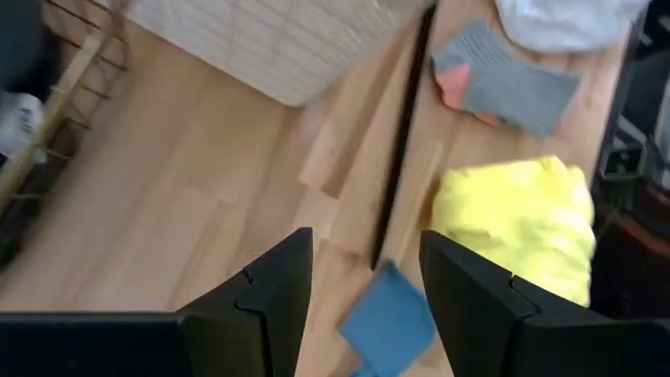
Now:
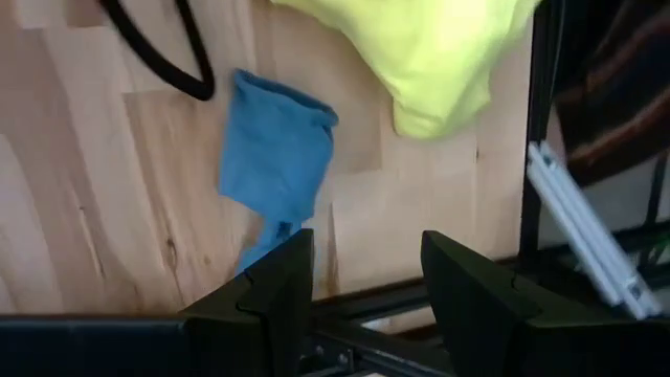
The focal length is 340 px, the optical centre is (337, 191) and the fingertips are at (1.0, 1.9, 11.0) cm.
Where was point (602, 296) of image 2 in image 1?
out of view
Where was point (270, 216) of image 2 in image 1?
[376, 368]
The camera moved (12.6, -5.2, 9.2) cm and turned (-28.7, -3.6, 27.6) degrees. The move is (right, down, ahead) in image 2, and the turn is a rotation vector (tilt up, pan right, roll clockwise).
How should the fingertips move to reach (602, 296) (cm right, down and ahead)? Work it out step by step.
In image 1: out of view, so can't triangulate
Depth by eye: about 26.8 cm
Right of the camera: about 21.2 cm
Down from the camera: about 8.4 cm
From the fingertips = (right, down, depth) - fingertips = (21.2, 8.4, 26.8) - (1.0, 1.9, 11.0) = (20.2, 6.5, 15.8) cm
Between the fingers? no
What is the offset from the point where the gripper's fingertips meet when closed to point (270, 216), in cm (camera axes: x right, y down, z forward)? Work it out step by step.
In image 1: (376, 368)
Lens distortion: small
Without the rotation = (376, 368) rotated by (28.7, 3.6, -27.6) degrees = (425, 152)
Shift in x = 425 - 270 = 155 px
Pixels from centre = 425 - 337 = 88 px
Depth = (focal length * move right - pixels from centre * move ahead) / shift = (340 * 12.6 - 88 * 9.2) / 155 = (4284 - 809.6) / 155 = 3474.4 / 155 = 22.4 cm
Right of the camera = (x - centre x) * depth / focal length = (270 - 337) * 22.4 / 340 = -4.4 cm
Down from the camera = (y - centre y) * depth / focal length = (216 - 191) * 22.4 / 340 = 1.6 cm
From the fingertips = (right, down, depth) - fingertips = (-4.4, 1.6, 22.4) - (1.0, 1.9, 11.0) = (-5.4, -0.3, 11.4) cm
Between the fingers? no
